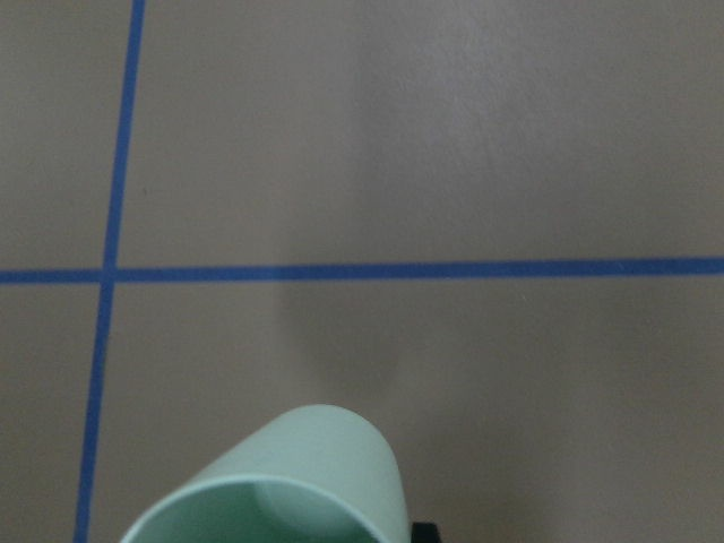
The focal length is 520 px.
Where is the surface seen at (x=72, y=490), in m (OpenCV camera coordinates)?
(-0.170, 0.130, 0.305)

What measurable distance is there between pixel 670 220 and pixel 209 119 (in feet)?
0.895

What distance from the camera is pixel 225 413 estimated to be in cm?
30.0

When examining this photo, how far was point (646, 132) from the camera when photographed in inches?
11.51

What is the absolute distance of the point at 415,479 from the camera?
286 mm

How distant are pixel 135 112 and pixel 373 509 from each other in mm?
292

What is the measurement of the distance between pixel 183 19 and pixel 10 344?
22.8 cm

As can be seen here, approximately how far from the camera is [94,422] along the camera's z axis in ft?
1.009

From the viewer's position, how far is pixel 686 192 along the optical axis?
0.287 metres

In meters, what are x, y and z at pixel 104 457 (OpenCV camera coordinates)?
(-0.151, 0.110, 0.305)

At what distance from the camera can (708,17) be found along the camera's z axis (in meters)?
0.296

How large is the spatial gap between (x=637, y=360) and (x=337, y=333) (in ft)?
0.539

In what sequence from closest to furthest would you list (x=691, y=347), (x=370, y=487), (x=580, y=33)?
(x=370, y=487)
(x=691, y=347)
(x=580, y=33)

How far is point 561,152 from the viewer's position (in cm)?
29.6

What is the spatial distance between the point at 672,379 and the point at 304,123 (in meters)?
0.251

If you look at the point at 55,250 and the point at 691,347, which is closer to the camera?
the point at 691,347

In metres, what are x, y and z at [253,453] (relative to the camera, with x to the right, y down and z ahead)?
(-0.028, 0.047, 0.133)

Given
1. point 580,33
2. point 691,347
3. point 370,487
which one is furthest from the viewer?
point 580,33

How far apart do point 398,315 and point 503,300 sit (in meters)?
0.059

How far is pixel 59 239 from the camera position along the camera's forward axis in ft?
1.056

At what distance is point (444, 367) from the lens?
29.1 cm

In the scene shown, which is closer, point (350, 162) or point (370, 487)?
point (370, 487)

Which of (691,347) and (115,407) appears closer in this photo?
(691,347)
